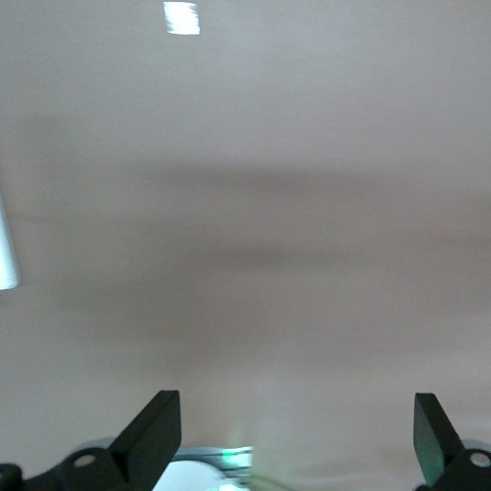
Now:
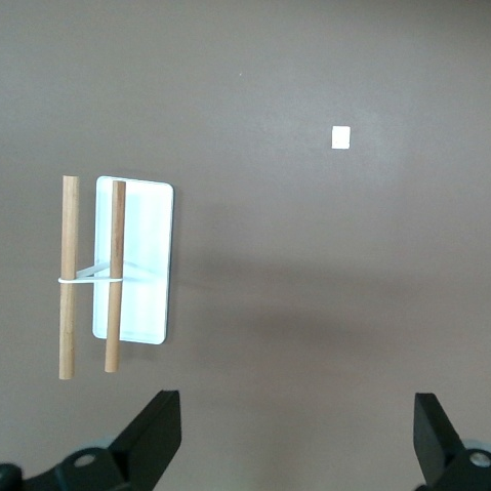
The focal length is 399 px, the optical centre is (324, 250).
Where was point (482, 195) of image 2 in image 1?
[362, 86]
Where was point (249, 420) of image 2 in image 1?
[136, 354]
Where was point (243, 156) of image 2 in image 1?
[55, 48]
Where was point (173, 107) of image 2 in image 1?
out of view
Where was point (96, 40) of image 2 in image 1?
out of view
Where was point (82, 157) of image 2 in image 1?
out of view
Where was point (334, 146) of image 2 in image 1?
[173, 29]
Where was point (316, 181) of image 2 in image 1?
[160, 79]
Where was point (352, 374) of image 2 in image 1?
[239, 296]
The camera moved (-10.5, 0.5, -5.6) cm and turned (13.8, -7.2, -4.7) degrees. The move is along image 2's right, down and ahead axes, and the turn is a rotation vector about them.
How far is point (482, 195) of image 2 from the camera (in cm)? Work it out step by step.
Same point in image 1: (362, 86)
Lens distortion: small
Without the rotation = (362, 86) rotated by (-13.8, 7.2, 4.7) degrees = (419, 193)
Shift in x = 419 - 482 = -63 px
Pixels from centre = 419 - 324 = 95 px
Depth = (focal length · move right - pixels from centre · move ahead) / shift = (399 · (-10.5) - 95 · (-5.6)) / (-63) = (-4189.5 - (-532)) / (-63) = -3657.5 / (-63) = 58.1 cm
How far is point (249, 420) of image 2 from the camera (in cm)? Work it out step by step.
Same point in image 1: (136, 354)
Lens distortion: small
Without the rotation = (136, 354) rotated by (-13.8, 7.2, 4.7) degrees = (168, 442)
Shift in x = 168 - 249 = -81 px
Pixels from centre = 168 - 324 = -156 px
Depth = (focal length · move right - pixels from centre · move ahead) / shift = (399 · (-10.5) - (-156) · (-5.6)) / (-81) = (-4189.5 - 873.6) / (-81) = -5063.1 / (-81) = 62.5 cm
